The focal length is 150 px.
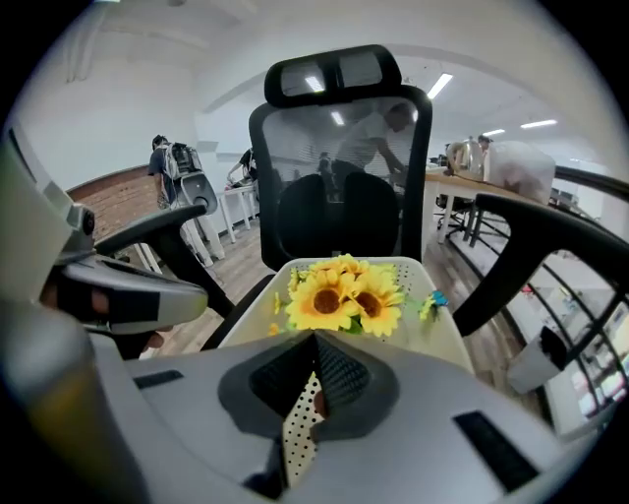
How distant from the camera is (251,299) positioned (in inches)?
15.20

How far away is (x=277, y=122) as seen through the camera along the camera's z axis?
349mm

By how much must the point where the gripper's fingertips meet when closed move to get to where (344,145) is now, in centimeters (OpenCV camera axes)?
(8.4, -34.3, 23.2)

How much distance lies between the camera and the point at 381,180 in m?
0.33

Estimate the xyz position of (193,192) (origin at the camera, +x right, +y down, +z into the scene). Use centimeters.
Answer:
(-114.6, -58.5, 110.4)

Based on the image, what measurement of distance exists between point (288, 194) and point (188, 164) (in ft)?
4.95

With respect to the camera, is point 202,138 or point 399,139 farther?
point 202,138

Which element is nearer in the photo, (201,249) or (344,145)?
(344,145)

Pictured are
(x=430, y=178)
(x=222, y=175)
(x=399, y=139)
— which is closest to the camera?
(x=399, y=139)

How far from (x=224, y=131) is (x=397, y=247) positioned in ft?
10.79

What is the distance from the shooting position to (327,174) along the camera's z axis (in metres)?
0.36

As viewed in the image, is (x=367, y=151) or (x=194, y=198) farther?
(x=194, y=198)

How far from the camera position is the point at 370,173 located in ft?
1.09

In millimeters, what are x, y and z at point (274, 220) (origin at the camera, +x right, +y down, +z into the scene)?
(-122, -101, 431)

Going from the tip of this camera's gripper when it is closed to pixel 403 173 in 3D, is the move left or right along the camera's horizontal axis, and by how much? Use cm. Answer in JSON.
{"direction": "right", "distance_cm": 22.3}

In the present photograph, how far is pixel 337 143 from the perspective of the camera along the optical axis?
34.1 centimetres

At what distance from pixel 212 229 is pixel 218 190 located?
1342 millimetres

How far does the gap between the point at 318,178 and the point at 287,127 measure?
0.625 feet

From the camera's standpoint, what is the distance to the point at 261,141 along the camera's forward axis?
14.66 inches

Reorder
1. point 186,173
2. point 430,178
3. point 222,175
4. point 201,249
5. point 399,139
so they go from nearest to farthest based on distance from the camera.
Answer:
point 399,139 < point 430,178 < point 186,173 < point 201,249 < point 222,175

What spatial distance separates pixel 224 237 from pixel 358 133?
8.899 feet

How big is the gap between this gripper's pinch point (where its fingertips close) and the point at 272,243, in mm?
383

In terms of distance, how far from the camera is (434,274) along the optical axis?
107.8 centimetres

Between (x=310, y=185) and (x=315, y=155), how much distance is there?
0.09m

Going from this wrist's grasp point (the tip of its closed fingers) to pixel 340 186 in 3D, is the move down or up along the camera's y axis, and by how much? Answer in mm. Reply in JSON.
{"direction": "up", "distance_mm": 230}

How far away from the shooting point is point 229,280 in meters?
1.29

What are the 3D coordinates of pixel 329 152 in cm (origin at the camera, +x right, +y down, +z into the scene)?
(3.9, -27.5, 35.2)
